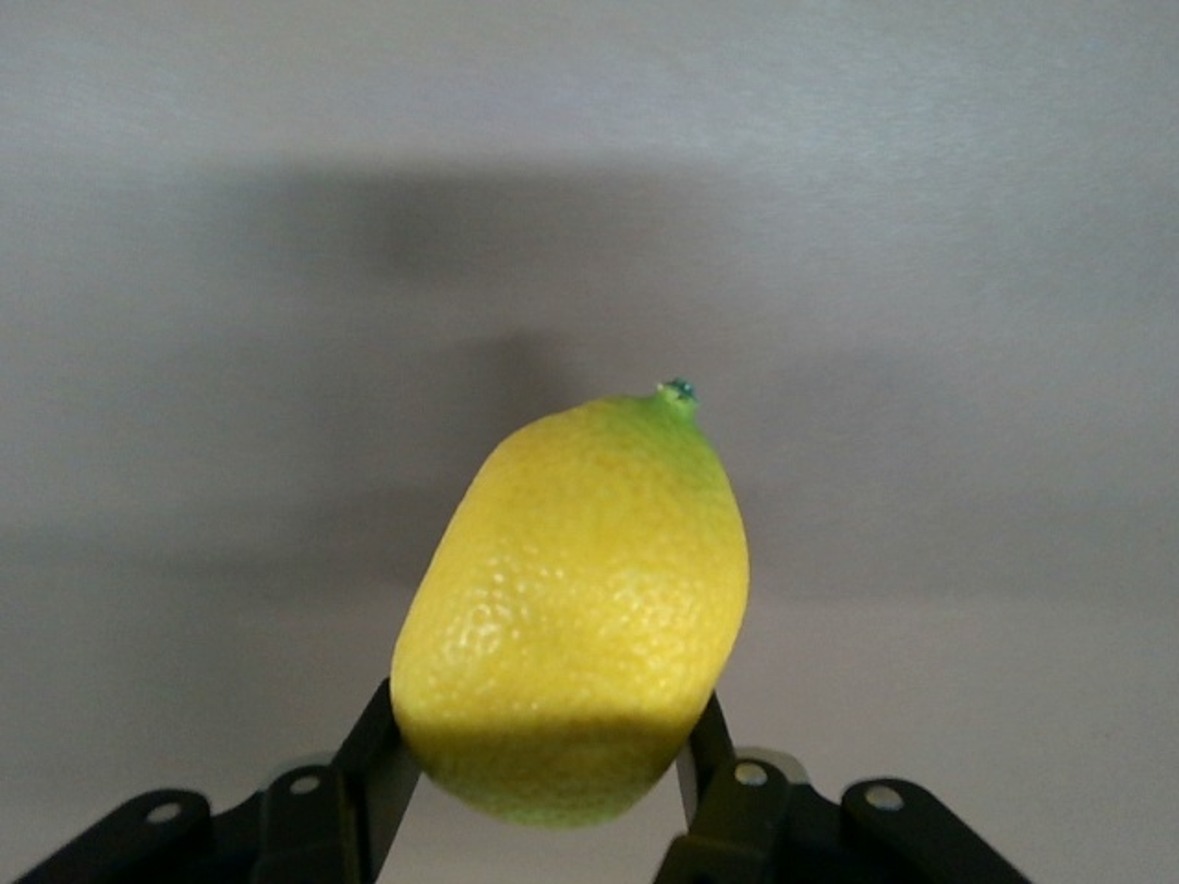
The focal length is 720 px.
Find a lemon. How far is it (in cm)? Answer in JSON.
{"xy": [566, 639], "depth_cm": 11.3}
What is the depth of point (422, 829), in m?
0.289
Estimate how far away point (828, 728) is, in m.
0.258
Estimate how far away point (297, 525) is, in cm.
24.2
